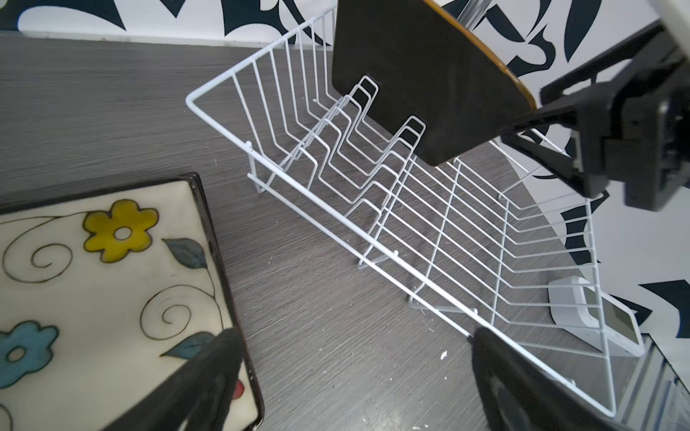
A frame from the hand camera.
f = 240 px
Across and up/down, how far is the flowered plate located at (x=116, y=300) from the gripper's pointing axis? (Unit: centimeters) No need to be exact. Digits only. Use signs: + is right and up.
(-18, -6)
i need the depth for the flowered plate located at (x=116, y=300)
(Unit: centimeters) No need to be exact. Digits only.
18
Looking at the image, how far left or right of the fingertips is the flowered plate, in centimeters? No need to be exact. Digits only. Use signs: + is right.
-18
